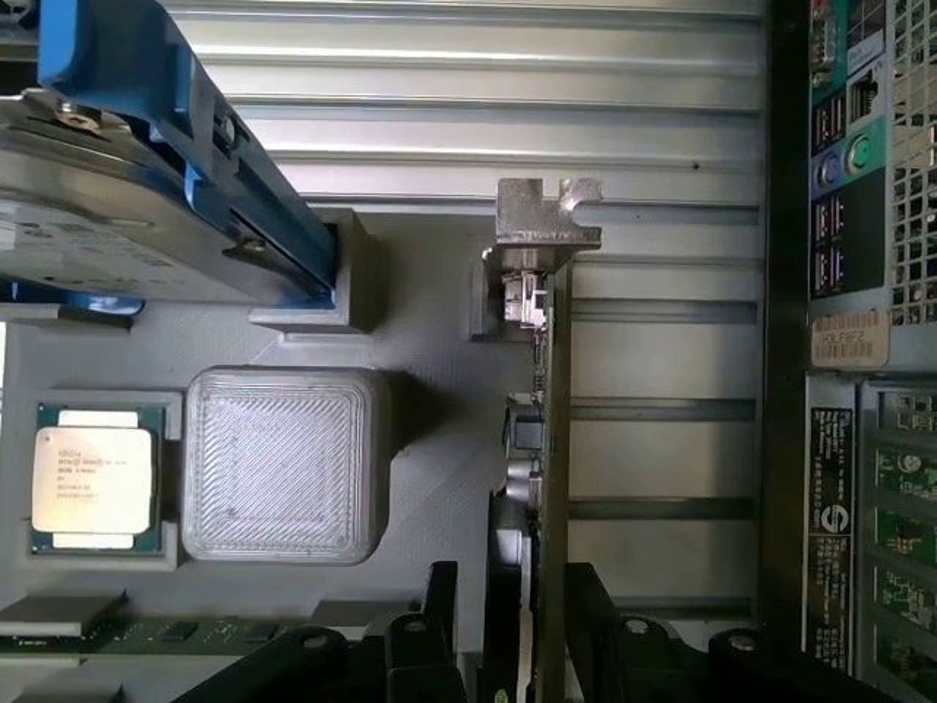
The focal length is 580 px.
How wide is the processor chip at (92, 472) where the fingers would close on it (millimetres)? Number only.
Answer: 42
